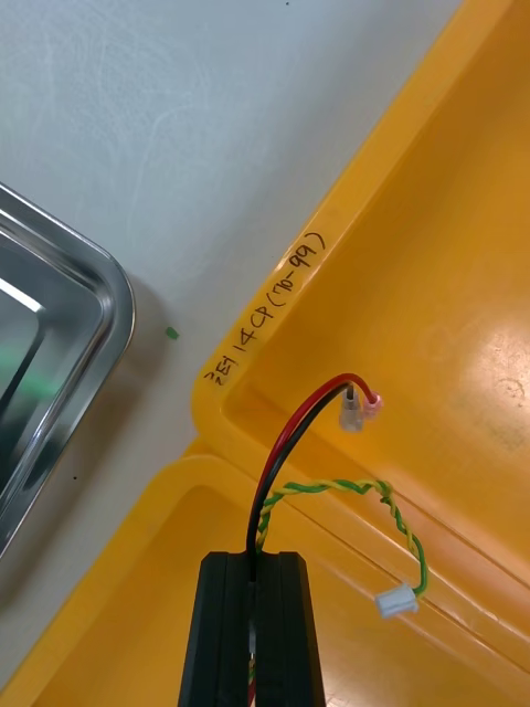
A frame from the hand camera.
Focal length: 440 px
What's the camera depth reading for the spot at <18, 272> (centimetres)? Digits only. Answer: 25.9
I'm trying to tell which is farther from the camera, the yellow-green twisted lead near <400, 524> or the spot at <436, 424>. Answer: spot at <436, 424>
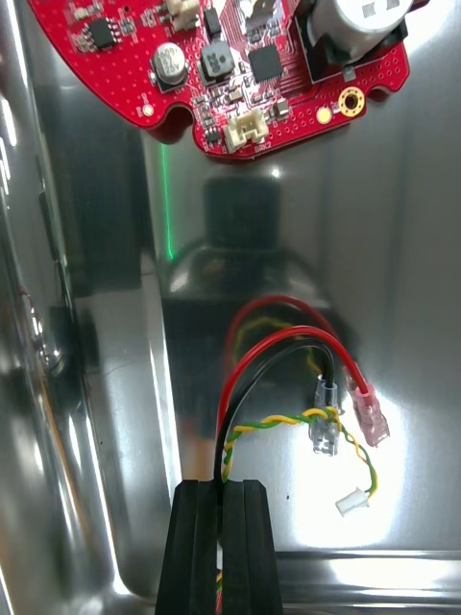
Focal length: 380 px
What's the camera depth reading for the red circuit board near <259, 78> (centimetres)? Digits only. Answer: 8.1
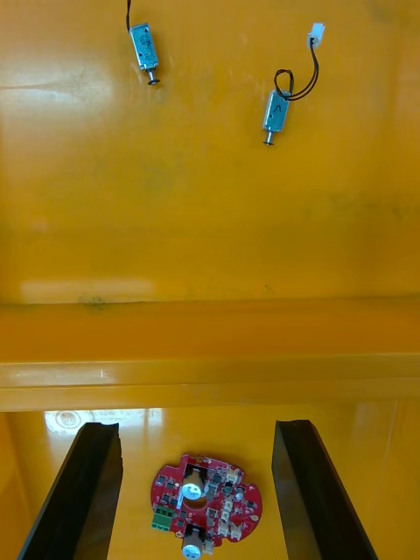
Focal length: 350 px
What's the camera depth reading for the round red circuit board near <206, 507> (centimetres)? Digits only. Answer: 27.9
